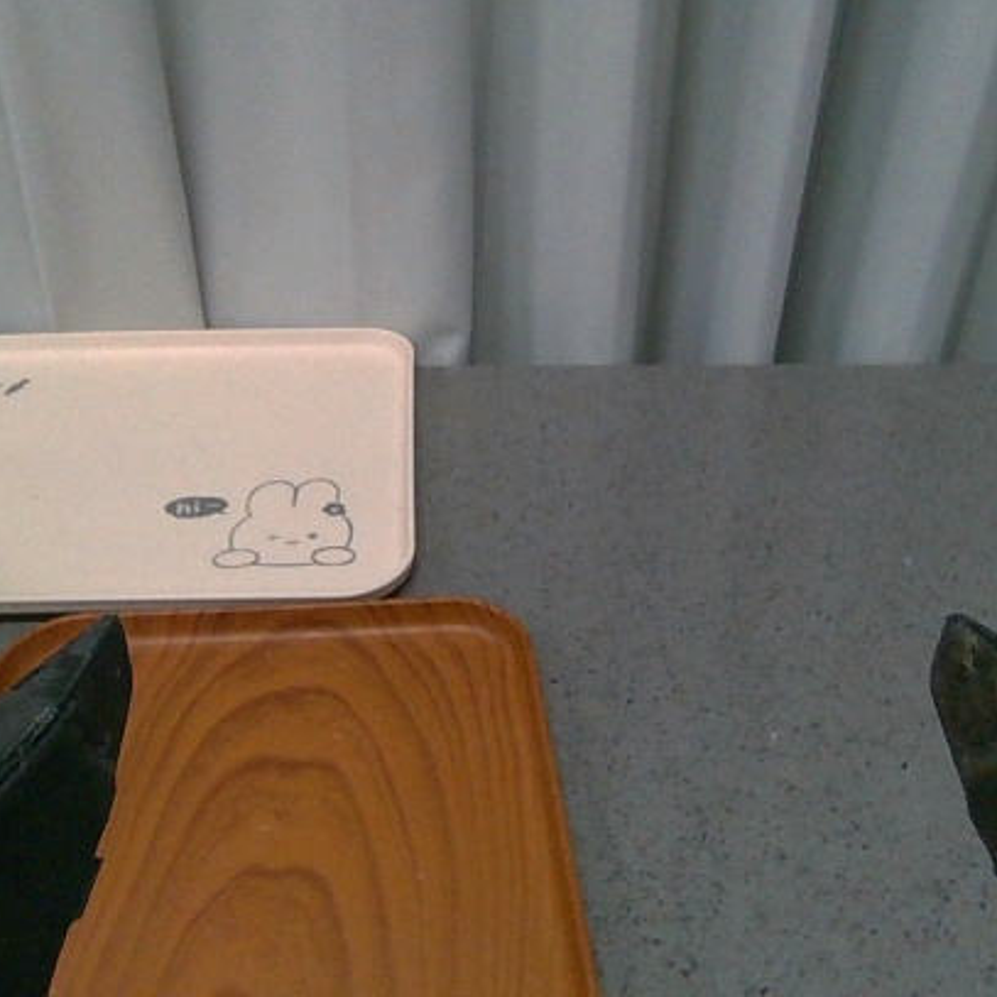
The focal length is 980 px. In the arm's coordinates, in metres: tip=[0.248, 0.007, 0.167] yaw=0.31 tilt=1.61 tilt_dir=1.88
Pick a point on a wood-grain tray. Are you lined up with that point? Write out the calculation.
Wood-grain tray: pixel (341, 824)
Where the gripper would land if it went straight down: below the image
Gap right in the image ≈ -0.046 m
Gap up in the image ≈ 0.160 m
Image right, in the arm's axes = (cos(yaw), sin(yaw)) = (cos(0.31), sin(0.31)) = (0.952, 0.305)
Image up, in the arm's axes = (-sin(yaw), cos(yaw)) = (-0.305, 0.952)
Move = gap right · image right + gap up · image up = -0.046 · (0.952, 0.305) + 0.160 · (-0.305, 0.952) = (-0.093, 0.138) m
New position = tip + move = (0.248, 0.007) + (-0.093, 0.138) = (0.155, 0.145) m
Distance to move = √((-0.093)² + 0.138²) = 0.166 m
Lined up (within 0.02 m)? 0.166 ≥ 0.02, so no
